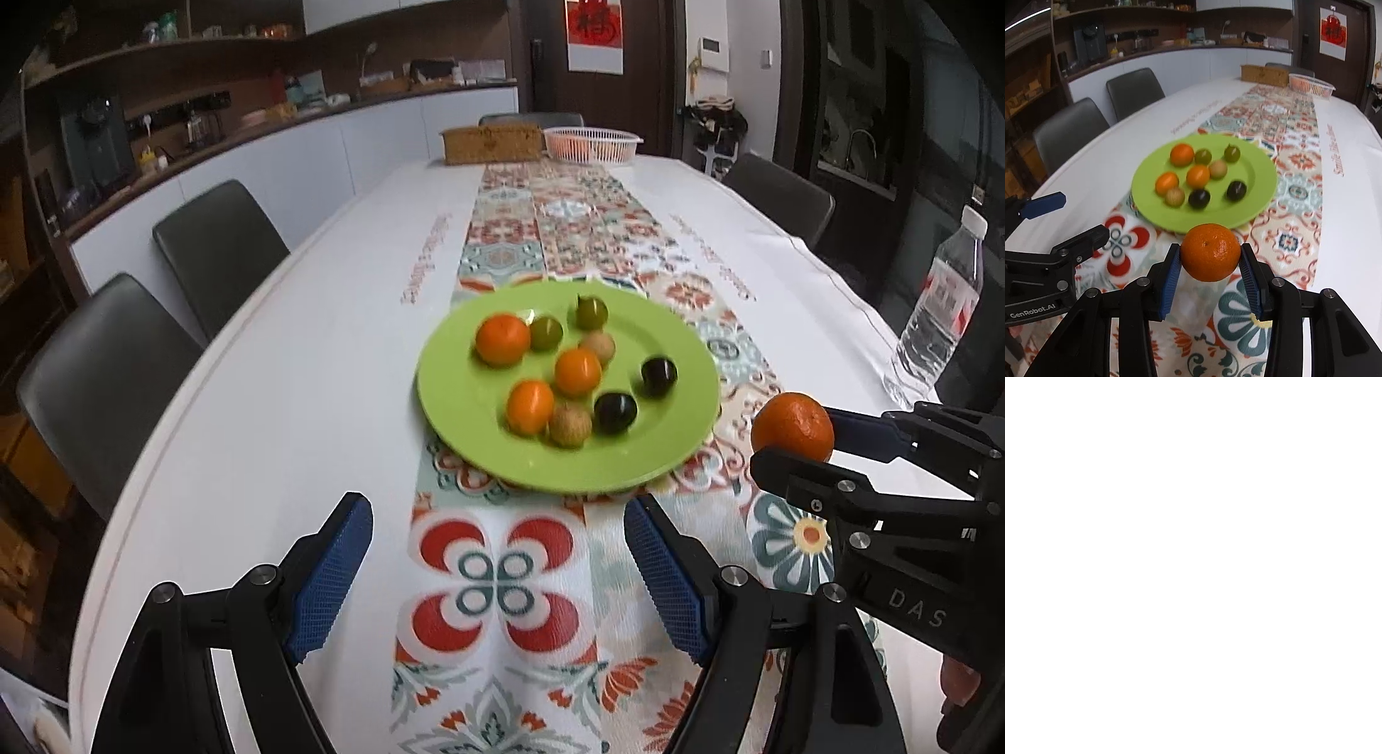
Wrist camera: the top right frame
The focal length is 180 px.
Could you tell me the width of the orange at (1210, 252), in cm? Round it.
That'd be about 4 centimeters.
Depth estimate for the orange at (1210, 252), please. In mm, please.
I'd estimate 102 millimeters.
